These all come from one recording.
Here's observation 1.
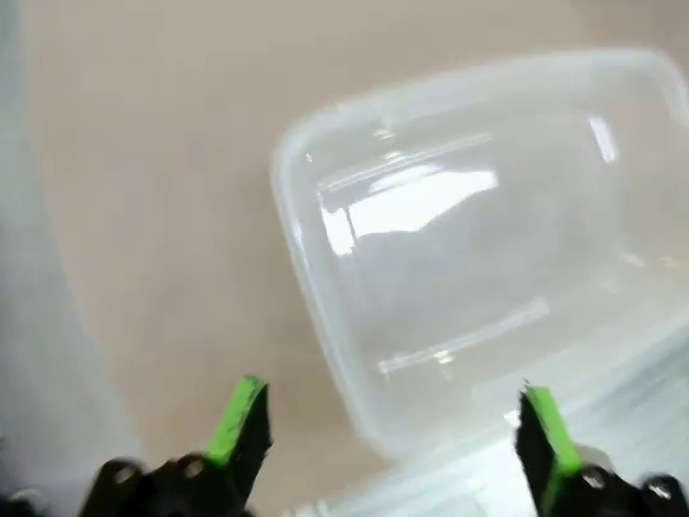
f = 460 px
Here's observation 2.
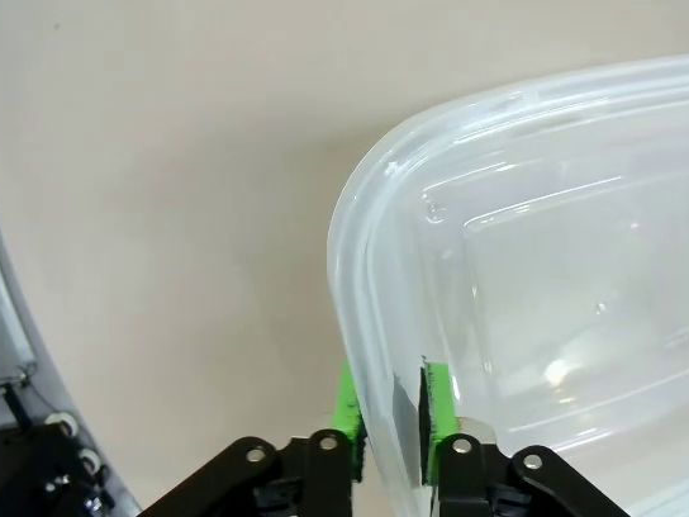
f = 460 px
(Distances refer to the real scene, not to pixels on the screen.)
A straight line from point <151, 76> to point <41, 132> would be 0.07 m long.
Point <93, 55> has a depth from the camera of 0.18 m.
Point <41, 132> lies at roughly 0.19 m from the camera.
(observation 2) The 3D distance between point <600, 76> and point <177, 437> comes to 0.28 m.
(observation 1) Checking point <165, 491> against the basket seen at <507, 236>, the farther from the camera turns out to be the basket seen at <507, 236>.
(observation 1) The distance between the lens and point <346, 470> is 0.35 m.
